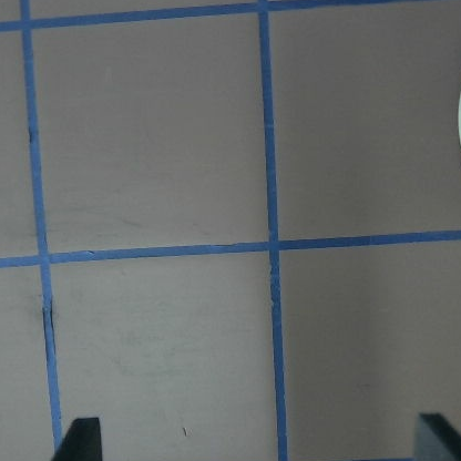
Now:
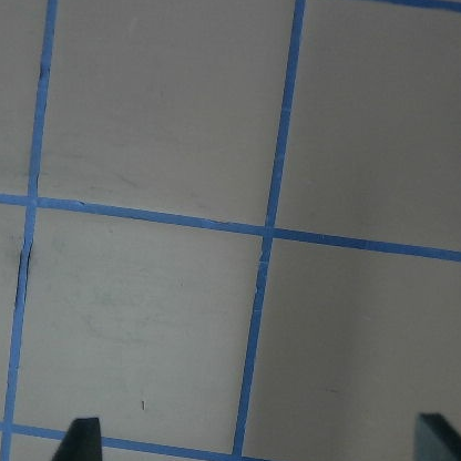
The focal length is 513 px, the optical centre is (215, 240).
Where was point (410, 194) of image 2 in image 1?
[404, 184]
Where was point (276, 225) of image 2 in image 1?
[280, 238]
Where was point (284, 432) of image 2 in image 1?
[325, 434]
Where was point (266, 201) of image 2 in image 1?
[266, 217]
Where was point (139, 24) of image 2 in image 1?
[113, 72]
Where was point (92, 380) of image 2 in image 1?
[133, 417]
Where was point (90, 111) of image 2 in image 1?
[82, 163]
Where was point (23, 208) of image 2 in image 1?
[37, 267]
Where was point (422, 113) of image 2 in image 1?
[401, 104]
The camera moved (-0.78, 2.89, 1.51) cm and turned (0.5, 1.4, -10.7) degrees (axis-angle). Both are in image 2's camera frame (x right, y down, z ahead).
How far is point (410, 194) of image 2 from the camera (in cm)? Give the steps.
Match in image 1: (404, 184)
Lens distortion: small
Corrected for the turn = (404, 184) rotated by (-0.5, -1.4, 10.7) degrees = (396, 224)
Shift in y = 224 - 194 = 30 px
Pixels from centre = 224 - 240 = -16 px
Depth = (focal length * move down - pixels from centre * move ahead) / shift = (513 * 2.89 - (-16) * 1.51) / 30 = (1482.57 - (-24.16)) / 30 = 1506.73 / 30 = 50.2 cm
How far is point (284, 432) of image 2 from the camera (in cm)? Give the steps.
Match in image 1: (325, 434)
Lens distortion: small
Corrected for the turn = (325, 434) rotated by (-0.5, -1.4, 10.7) degrees = (274, 454)
Shift in y = 454 - 432 = 22 px
Pixels from centre = 454 - 240 = 214 px
Depth = (focal length * move down - pixels from centre * move ahead) / shift = (513 * 2.89 - 214 * 1.51) / 22 = (1482.57 - 323.14) / 22 = 1159.43 / 22 = 52.7 cm
